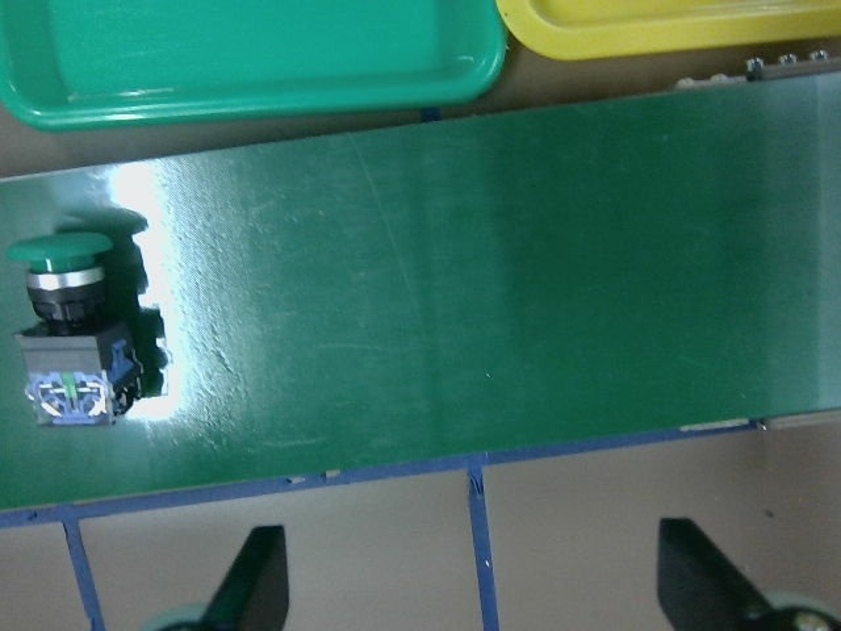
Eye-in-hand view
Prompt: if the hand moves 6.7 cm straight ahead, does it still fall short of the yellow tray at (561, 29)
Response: yes

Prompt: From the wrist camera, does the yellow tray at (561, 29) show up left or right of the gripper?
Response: right

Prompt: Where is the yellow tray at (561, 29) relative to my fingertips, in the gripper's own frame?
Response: right 5.4 cm; up 17.9 cm; forward 15.3 cm

